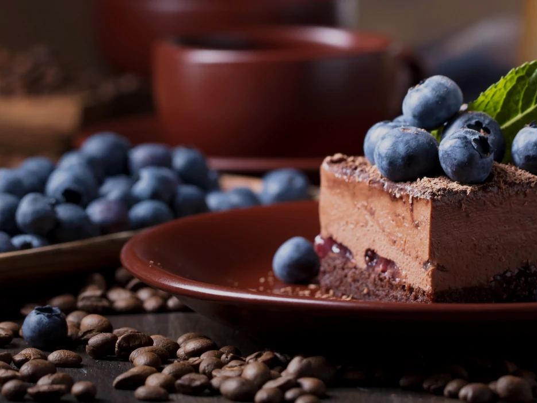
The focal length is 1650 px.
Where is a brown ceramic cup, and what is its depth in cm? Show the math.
Location: (275, 91)
Opposite edges: (156, 95), (406, 84)
Size in pixels = sqrt((406 - 156)^2 + (95 - 84)^2) = 250 px
Actual size ≈ 10.3 cm
Distance = focal length * actual size / size in pixels = 1650 * 10.3 / 250 = 68.0 cm
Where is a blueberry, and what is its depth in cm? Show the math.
Location: (407, 155)
Opposite edges: (373, 155), (437, 154)
Size in pixels = sqrt((437 - 373)^2 + (155 - 154)^2) = 64 px
Actual size ≈ 1.8 cm
Distance = focal length * actual size / size in pixels = 1650 * 1.8 / 64 = 46.4 cm
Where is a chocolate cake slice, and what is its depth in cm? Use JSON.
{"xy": [449, 233], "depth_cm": 46.7}
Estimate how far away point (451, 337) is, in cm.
43.4
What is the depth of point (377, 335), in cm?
43.7
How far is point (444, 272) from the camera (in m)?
0.470
